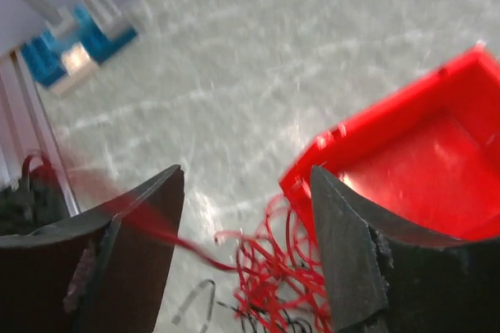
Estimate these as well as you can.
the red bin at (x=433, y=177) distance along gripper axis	3 inches
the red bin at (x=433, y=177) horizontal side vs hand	right
